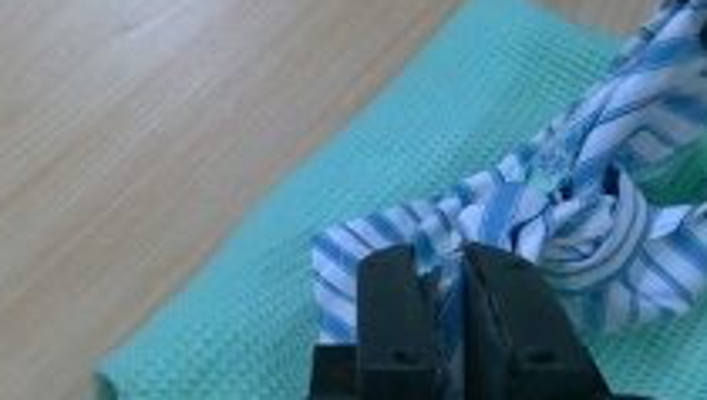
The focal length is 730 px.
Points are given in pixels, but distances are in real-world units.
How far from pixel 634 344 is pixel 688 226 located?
1.40 inches

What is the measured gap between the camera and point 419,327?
8.4cm

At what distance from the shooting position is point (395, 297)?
0.092 m

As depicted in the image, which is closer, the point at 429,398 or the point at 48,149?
the point at 429,398

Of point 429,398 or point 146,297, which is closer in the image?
point 429,398

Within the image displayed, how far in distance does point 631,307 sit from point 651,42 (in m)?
0.053

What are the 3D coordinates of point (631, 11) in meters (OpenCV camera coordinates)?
(0.088, -0.060, 0.237)

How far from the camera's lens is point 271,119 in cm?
22.5

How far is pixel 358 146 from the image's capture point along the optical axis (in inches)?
7.75

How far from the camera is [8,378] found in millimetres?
184

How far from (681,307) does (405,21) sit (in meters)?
0.133

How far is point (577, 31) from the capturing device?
20.6 cm

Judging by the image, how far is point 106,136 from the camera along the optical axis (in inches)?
8.94

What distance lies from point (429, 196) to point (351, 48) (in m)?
0.076

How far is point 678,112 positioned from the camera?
0.485 feet

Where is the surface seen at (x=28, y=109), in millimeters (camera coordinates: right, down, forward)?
(-103, -28, 236)

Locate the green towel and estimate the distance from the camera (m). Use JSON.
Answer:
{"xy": [392, 200], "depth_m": 0.183}

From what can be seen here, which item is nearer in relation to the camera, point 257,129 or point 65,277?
point 65,277

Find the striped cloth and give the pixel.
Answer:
(590, 223)
